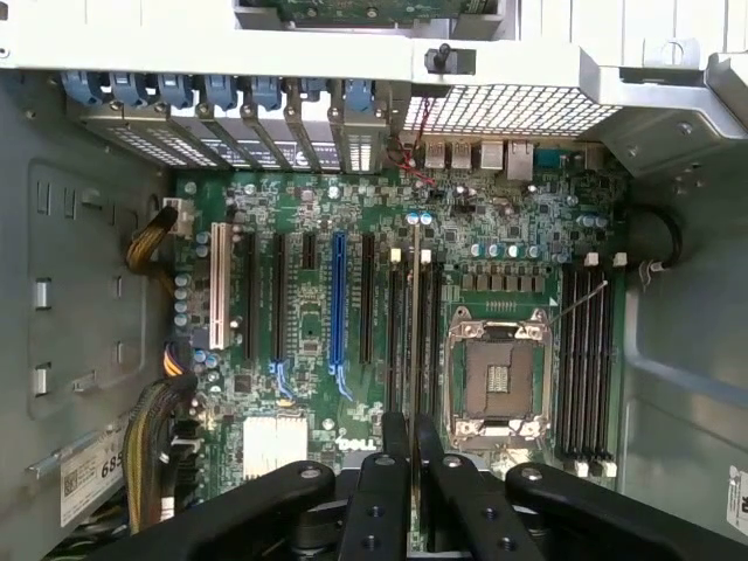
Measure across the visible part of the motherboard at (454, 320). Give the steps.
Actual size ≈ 32.0 cm
Edges: (174, 330), (620, 315)
Size in pixels = √((620 − 174)² + (330 − 315)²) = 446 px
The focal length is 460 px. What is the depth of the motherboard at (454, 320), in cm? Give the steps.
Distance = focal length × actual size / size in pixels = 460 × 32.0 / 446 = 33.0 cm
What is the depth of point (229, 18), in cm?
33.8
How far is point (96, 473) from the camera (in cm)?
25.0
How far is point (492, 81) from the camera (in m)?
0.176
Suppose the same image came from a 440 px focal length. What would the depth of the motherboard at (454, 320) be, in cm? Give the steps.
Distance = focal length × actual size / size in pixels = 440 × 32.0 / 446 = 31.6 cm
